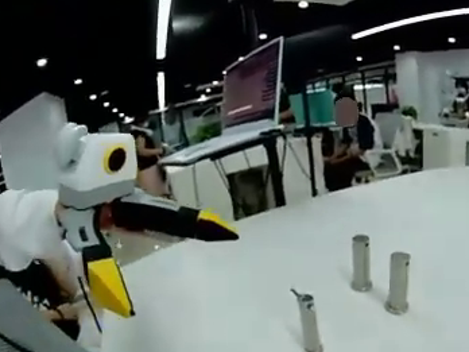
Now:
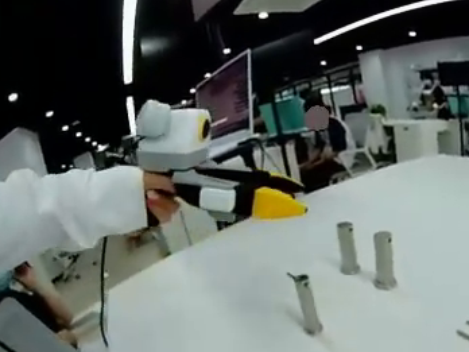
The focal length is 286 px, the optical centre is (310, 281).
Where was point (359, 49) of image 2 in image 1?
[396, 49]
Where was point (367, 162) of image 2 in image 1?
[392, 164]
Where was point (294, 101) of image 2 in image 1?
[325, 94]
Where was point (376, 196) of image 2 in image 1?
[398, 205]
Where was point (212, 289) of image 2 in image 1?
[215, 287]
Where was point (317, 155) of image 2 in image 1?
[343, 151]
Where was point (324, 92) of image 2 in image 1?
[356, 88]
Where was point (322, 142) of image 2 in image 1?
[350, 138]
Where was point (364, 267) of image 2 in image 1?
[377, 285]
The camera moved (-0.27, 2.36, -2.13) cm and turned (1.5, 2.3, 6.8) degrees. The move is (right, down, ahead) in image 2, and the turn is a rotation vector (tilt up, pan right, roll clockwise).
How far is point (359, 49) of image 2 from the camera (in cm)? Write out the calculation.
Match in image 1: (396, 49)
Lens distortion: too large to triangulate
Depth by eye ≈ 439.3 cm
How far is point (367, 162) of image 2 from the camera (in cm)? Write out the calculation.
Match in image 1: (392, 164)
Lens distortion: too large to triangulate
Depth by eye ≈ 246.8 cm
